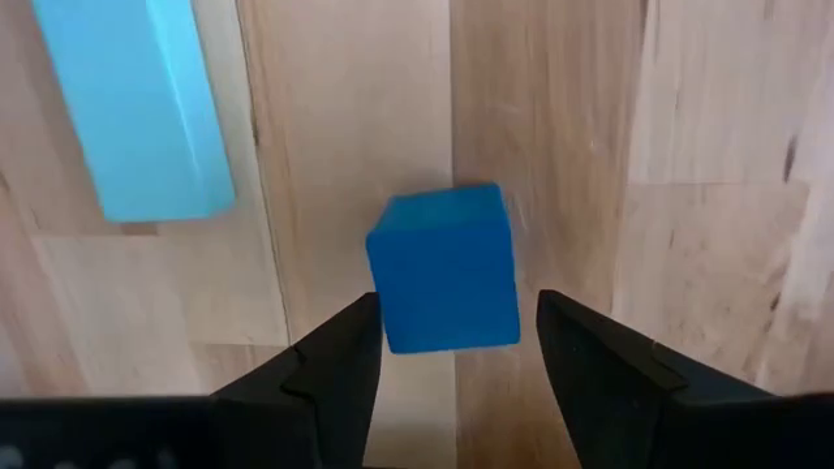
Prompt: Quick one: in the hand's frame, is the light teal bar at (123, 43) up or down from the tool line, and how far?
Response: 6.3 centimeters up

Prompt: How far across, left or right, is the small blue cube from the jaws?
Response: 0.8 centimeters to the left

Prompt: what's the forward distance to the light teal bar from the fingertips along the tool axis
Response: 0.8 centimeters

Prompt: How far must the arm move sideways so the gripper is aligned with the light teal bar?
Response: 7.9 centimeters to the left

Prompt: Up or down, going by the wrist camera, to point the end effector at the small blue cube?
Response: Up

